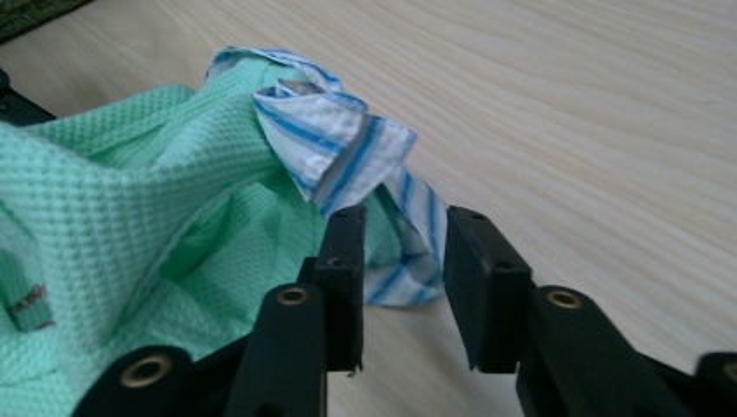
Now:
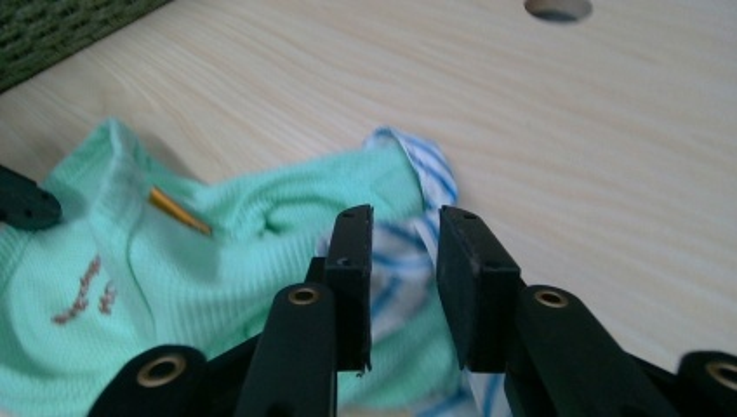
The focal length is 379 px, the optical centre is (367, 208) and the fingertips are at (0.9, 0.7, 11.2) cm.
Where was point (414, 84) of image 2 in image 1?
[541, 42]
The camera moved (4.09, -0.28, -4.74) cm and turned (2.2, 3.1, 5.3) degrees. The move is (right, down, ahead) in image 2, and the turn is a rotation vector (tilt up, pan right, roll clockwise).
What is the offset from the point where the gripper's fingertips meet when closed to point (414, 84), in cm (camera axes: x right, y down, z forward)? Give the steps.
Same point in image 1: (541, 42)
Lens distortion: small
With the camera's turn undone = (541, 42) rotated by (-2.2, -3.1, -5.3) degrees = (500, 49)
Disparity in x = 500 - 414 = 86 px
Pixels from centre = 500 - 367 = 133 px
Depth = (focal length * move right - pixels from centre * move ahead) / disparity = (379 * 4.09 - 133 * (-4.74)) / 86 = (1550.11 - (-630.42)) / 86 = 2180.53 / 86 = 25.4 cm
Right of the camera = (x - centre x) * depth / focal length = (414 - 367) * 25.4 / 379 = 3.1 cm
Down from the camera = (y - centre y) * depth / focal length = (84 - 208) * 25.4 / 379 = -8.3 cm
From the fingertips = (right, down, depth) - fingertips = (3.1, -8.3, 25.4) - (0.9, 0.7, 11.2) = (2.2, -9.0, 14.2) cm
Between the fingers? no
